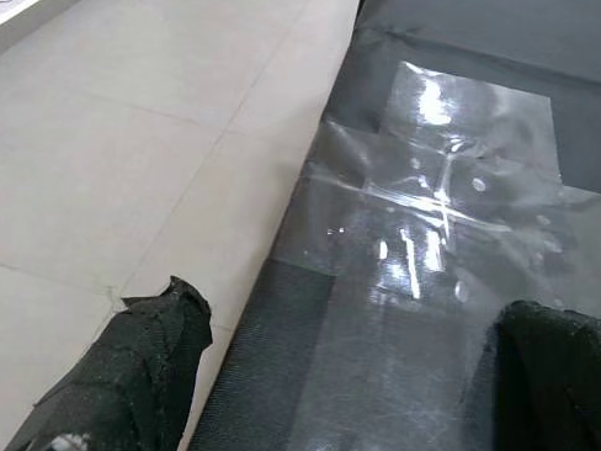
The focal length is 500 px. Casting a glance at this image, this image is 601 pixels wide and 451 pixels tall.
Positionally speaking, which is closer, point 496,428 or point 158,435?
point 158,435

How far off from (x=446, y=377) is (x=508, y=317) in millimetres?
18

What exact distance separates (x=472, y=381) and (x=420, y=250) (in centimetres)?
3.6

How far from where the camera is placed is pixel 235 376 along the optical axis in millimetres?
105

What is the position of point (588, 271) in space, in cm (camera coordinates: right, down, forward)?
(7.4, 1.2, 12.6)

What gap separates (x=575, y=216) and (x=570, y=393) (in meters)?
0.083

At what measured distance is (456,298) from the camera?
0.119m

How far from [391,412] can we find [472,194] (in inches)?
2.89

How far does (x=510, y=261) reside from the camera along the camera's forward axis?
5.02 inches

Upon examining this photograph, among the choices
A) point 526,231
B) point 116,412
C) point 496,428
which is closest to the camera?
point 116,412

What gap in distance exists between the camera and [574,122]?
0.189 metres

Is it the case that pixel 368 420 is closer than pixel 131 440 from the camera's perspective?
No

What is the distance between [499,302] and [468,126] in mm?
81

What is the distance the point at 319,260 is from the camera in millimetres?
127

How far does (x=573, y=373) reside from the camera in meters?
0.076

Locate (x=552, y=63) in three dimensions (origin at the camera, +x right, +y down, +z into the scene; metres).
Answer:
(0.115, -0.074, 0.226)

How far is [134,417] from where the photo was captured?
2.62 inches

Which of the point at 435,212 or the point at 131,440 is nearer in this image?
the point at 131,440

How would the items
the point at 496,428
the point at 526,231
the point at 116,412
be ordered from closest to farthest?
the point at 116,412 < the point at 496,428 < the point at 526,231

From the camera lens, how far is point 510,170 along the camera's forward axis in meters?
0.158

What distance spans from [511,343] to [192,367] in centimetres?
6.9

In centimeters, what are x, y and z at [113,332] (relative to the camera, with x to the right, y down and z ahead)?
(-2.8, 1.6, 7.8)

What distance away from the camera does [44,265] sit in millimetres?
961
